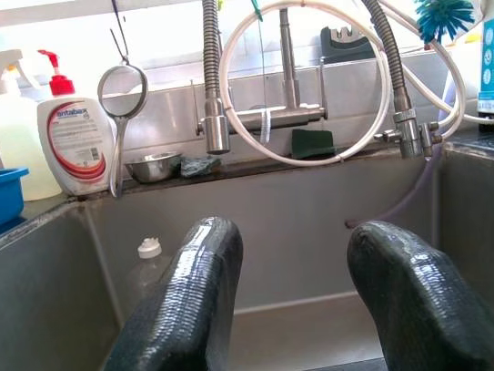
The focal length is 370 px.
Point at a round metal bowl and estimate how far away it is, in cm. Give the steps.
Location: (156, 168)
Endpoints: (130, 173), (180, 163)
Size in the image = sqrt((180 - 130)**2 + (173 - 163)**2) = 51 px
True size ~ 7.0 cm
Distance = focal length * true size / size in the image = 370 * 7.0 / 51 = 50.8 cm
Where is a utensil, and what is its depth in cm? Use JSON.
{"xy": [122, 88], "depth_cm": 52.5}
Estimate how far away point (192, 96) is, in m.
0.541
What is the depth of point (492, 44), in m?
0.475
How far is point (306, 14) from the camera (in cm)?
56.1
